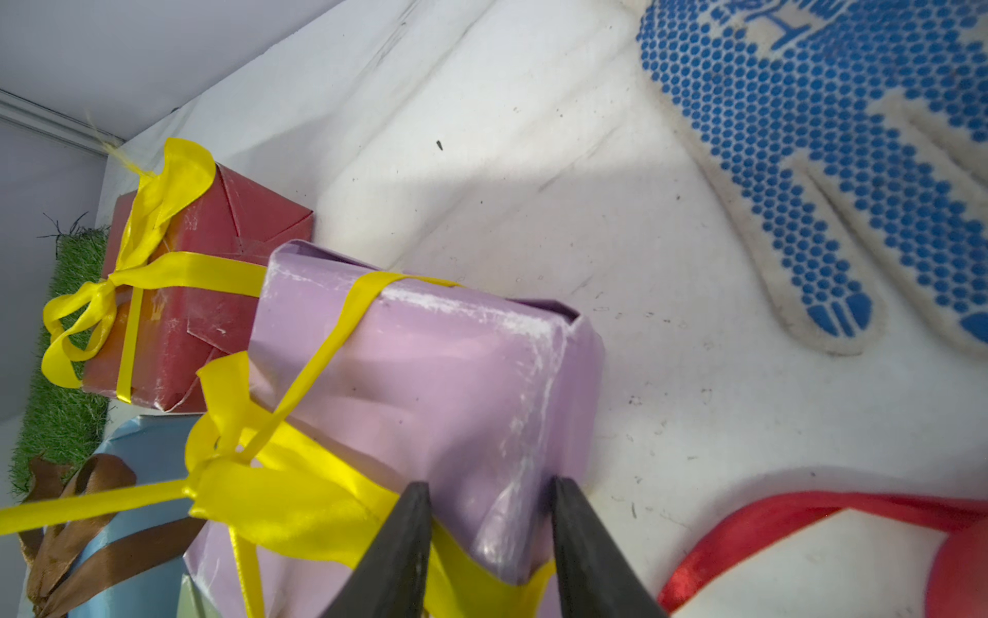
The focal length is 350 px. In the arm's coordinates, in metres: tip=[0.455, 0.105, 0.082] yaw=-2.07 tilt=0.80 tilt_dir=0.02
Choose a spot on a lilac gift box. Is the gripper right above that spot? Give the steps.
Lilac gift box: at (454, 395)
Where the gripper would land: (490, 499)
Error right in the image ~ -0.006 m
Error up in the image ~ 0.026 m
Image right, in the arm's axes = (cos(yaw), sin(yaw)) = (cos(-2.07), sin(-2.07)) = (-0.479, -0.878)
Image up, in the arm's axes = (-sin(yaw), cos(yaw)) = (0.878, -0.479)
Move = error right * image right + error up * image up = -0.006 * (-0.479, -0.878) + 0.026 * (0.878, -0.479) = (0.026, -0.007) m
Goal = tip + move = (0.455, 0.105) + (0.026, -0.007) = (0.481, 0.098) m
Length of the move = sqrt(0.026**2 + (-0.007)**2) = 0.027 m
Lined up (within 0.02 m)? 0.027 >= 0.02, so no
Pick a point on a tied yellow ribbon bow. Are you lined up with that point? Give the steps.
Tied yellow ribbon bow: at (170, 189)
Where the gripper would land: (490, 499)
Error right in the image ~ -0.197 m
Error up in the image ~ 0.127 m
Image right, in the arm's axes = (cos(yaw), sin(yaw)) = (cos(-2.07), sin(-2.07)) = (-0.479, -0.878)
Image up, in the arm's axes = (-sin(yaw), cos(yaw)) = (0.878, -0.479)
Move = error right * image right + error up * image up = -0.197 * (-0.479, -0.878) + 0.127 * (0.878, -0.479) = (0.206, 0.112) m
Goal = tip + move = (0.455, 0.105) + (0.206, 0.112) = (0.661, 0.217) m
Length of the move = sqrt(0.206**2 + 0.112**2) = 0.234 m
Lined up (within 0.02 m)? 0.234 >= 0.02, so no
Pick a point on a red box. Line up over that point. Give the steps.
Red box: at (193, 327)
Where the gripper would land: (490, 499)
Error right in the image ~ -0.185 m
Error up in the image ~ 0.055 m
Image right, in the arm's axes = (cos(yaw), sin(yaw)) = (cos(-2.07), sin(-2.07)) = (-0.479, -0.878)
Image up, in the arm's axes = (-sin(yaw), cos(yaw)) = (0.878, -0.479)
Move = error right * image right + error up * image up = -0.185 * (-0.479, -0.878) + 0.055 * (0.878, -0.479) = (0.137, 0.136) m
Goal = tip + move = (0.455, 0.105) + (0.137, 0.136) = (0.592, 0.241) m
Length of the move = sqrt(0.137**2 + 0.136**2) = 0.193 m
Lined up before the move (within 0.02 m)? 0.193 >= 0.02, so no
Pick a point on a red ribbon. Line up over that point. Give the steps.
Red ribbon: at (777, 516)
Where the gripper would land: (490, 499)
Error right in the image ~ 0.075 m
Error up in the image ~ -0.009 m
Image right, in the arm's axes = (cos(yaw), sin(yaw)) = (cos(-2.07), sin(-2.07)) = (-0.479, -0.878)
Image up, in the arm's axes = (-sin(yaw), cos(yaw)) = (0.878, -0.479)
Move = error right * image right + error up * image up = 0.075 * (-0.479, -0.878) + (-0.009) * (0.878, -0.479) = (-0.044, -0.062) m
Goal = tip + move = (0.455, 0.105) + (-0.044, -0.062) = (0.411, 0.043) m
Length of the move = sqrt((-0.044)**2 + (-0.062)**2) = 0.076 m
Lined up before the move (within 0.02 m)? 0.076 >= 0.02, so no
